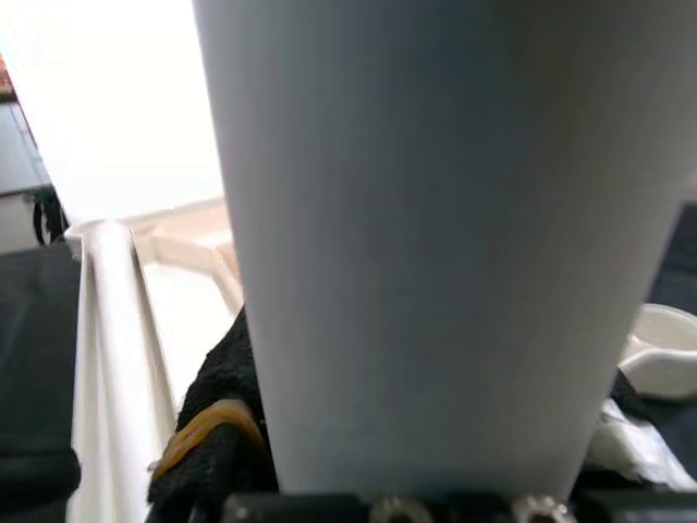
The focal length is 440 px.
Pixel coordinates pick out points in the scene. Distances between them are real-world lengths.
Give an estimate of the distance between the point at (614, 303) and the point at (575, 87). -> approximately 2.8 cm
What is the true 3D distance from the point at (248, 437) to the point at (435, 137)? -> approximately 5.1 cm
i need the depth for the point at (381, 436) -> approximately 6.0 cm
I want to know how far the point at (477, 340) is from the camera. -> approximately 5.1 cm
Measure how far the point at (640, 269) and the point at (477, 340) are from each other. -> approximately 2.2 cm
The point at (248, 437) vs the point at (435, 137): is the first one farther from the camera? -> yes
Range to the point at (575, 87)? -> approximately 4.0 cm
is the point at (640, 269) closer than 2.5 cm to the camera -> no
